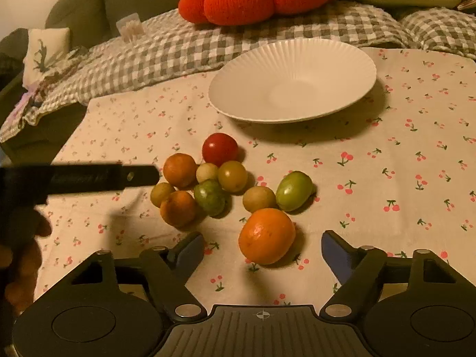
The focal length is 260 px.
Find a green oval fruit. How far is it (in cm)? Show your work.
Position in the image: (294, 190)
Edges: (281, 181), (305, 201)
Size in the image = √((305 - 281)² + (201 - 181)²) = 31 px
Physical size ≈ 2.7 cm
Depth = focal length · physical size / size in the image = 260 · 2.7 / 31 = 22.6 cm
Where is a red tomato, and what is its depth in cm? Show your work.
Position in the image: (220, 148)
Edges: (203, 156), (235, 141)
Size in the image = √((235 - 203)² + (156 - 141)²) = 35 px
Physical size ≈ 3.8 cm
Depth = focal length · physical size / size in the image = 260 · 3.8 / 35 = 28.2 cm
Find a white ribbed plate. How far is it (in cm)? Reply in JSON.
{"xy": [293, 80], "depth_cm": 34.8}
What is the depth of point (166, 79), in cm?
45.0
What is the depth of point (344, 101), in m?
0.26
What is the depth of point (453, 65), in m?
0.29
